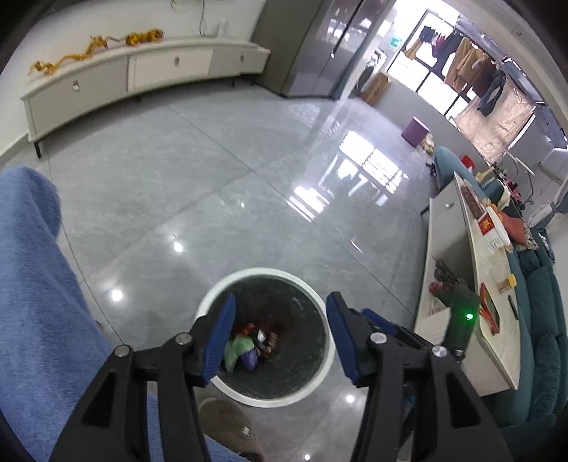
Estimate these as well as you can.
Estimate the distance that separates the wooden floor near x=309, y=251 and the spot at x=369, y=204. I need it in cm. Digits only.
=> Wooden floor not visible
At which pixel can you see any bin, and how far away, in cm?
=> x=321, y=369, 33.0 centimetres
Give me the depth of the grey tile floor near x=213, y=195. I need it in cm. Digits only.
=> 79.4
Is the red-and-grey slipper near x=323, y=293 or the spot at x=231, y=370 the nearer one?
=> Can't see any red-and-grey slipper
